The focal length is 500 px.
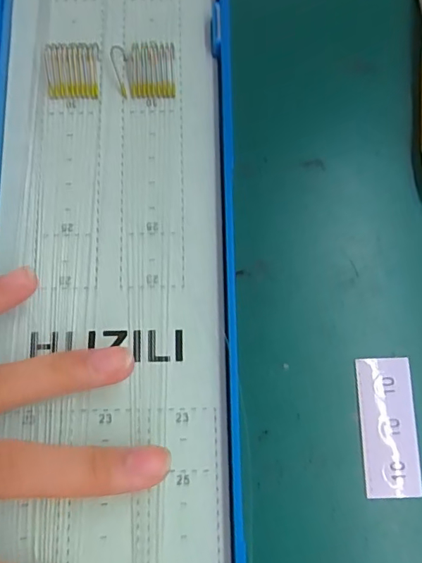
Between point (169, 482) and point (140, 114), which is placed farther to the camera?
point (140, 114)

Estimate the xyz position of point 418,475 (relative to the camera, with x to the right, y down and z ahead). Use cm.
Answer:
(6.8, 6.4, 16.0)

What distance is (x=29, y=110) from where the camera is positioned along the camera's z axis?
196mm

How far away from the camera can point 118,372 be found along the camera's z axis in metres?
0.15

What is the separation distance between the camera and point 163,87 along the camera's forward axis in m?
0.20

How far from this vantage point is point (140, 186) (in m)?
0.19

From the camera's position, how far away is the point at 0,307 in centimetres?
15.5

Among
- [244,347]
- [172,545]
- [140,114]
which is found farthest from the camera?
[140,114]

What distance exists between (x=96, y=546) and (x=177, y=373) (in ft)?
0.20

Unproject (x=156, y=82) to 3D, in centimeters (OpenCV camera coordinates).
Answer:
(-2.1, -7.3, 19.8)

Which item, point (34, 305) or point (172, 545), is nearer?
point (172, 545)

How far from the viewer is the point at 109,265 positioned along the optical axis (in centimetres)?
17.7

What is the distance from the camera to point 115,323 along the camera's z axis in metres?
0.17

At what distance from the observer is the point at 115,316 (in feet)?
0.56

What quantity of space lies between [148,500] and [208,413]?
0.03m

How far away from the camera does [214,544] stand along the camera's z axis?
0.484 feet

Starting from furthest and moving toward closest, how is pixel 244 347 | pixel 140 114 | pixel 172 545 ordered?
pixel 140 114
pixel 244 347
pixel 172 545

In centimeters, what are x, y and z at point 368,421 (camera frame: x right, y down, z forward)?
(5.3, 4.8, 16.6)

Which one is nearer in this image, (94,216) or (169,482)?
(169,482)

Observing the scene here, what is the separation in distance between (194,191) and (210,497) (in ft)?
0.35

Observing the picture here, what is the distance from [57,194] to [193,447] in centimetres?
10.3

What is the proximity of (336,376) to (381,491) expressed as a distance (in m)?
0.04

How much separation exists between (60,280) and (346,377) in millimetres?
105
